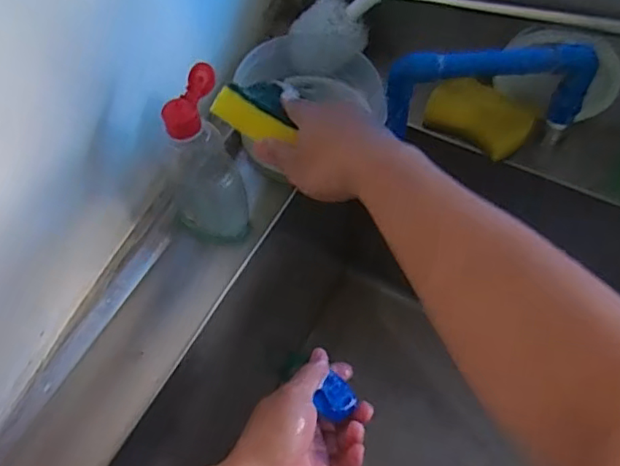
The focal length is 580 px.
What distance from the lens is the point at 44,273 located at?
44.8cm

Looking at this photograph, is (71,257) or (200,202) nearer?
(71,257)

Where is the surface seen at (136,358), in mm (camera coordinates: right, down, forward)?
(-146, 105, 487)

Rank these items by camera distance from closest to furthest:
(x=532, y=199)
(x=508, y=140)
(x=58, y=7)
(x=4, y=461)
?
(x=58, y=7), (x=4, y=461), (x=508, y=140), (x=532, y=199)

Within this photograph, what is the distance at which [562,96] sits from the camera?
0.53 m

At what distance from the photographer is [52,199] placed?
0.43 m

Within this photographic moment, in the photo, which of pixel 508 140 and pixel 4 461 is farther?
pixel 508 140

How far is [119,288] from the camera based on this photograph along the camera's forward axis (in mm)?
517

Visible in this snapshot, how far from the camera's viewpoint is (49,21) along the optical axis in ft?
1.22

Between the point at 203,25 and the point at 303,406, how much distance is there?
350 mm

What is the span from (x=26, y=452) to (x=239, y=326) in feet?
0.70

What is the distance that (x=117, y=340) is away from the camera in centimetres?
49.8

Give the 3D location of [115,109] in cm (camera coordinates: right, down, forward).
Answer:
(-15.5, -9.8, 46.0)

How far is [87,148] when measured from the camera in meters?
0.45

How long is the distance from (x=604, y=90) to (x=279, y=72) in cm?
31.1

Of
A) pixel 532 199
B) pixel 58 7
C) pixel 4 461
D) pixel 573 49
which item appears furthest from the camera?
pixel 532 199

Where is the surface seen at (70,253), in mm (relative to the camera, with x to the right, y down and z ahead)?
(-195, 17, 470)

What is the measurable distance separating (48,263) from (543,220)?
26.99 inches

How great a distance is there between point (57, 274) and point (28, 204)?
0.08 m

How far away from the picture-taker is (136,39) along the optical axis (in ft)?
1.48

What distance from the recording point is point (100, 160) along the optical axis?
46.4cm

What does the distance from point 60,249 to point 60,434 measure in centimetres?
14.5

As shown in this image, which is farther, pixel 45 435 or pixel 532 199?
pixel 532 199
